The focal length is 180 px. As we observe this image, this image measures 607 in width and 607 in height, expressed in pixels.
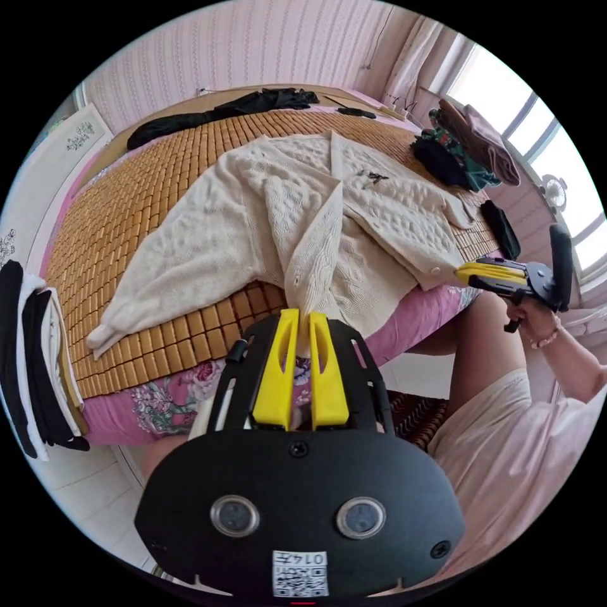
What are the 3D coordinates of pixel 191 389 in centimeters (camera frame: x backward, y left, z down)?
(-25.9, 20.4, 14.5)

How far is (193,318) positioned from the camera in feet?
0.933

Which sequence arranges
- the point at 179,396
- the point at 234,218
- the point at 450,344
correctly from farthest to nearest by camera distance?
1. the point at 450,344
2. the point at 234,218
3. the point at 179,396

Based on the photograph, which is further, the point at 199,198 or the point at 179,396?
the point at 199,198

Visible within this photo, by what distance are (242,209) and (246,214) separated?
18mm

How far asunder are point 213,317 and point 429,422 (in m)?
0.576

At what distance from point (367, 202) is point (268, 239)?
0.273 meters

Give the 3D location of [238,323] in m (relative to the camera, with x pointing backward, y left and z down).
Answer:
(-0.301, 0.120, 0.027)

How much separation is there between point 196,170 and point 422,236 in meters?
0.676

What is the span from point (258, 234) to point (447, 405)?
64.4 cm

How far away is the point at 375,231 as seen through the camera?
0.344 m

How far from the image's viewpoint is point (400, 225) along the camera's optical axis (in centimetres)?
38.1

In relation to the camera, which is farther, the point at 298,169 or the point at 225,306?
the point at 298,169

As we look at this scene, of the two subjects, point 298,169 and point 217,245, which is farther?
point 298,169

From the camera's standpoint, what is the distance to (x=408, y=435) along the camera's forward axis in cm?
35.2

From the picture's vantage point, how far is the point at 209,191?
347mm

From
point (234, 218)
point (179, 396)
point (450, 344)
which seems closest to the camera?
point (179, 396)

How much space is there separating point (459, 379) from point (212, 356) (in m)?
0.606

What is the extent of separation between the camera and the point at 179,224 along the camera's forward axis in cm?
30.8

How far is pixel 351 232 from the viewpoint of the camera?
0.356 meters

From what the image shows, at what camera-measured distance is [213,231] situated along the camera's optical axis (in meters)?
0.311

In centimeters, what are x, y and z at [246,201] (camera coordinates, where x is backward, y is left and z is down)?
(-34.5, 13.4, -24.0)

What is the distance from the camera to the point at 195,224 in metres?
0.313
